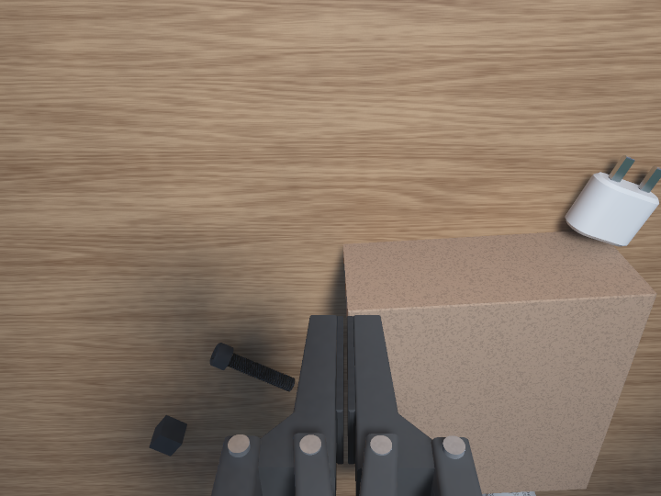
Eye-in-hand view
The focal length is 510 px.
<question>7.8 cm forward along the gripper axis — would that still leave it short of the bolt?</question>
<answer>Yes.</answer>
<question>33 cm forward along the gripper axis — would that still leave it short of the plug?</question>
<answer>No.</answer>
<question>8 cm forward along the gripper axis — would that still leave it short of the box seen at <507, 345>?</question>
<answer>Yes.</answer>
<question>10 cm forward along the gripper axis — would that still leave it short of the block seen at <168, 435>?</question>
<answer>Yes.</answer>
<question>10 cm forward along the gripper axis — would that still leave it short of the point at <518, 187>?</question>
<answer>Yes.</answer>
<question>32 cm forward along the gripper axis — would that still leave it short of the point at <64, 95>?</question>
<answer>No.</answer>
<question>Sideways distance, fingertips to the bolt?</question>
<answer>Left: 7.1 cm.</answer>
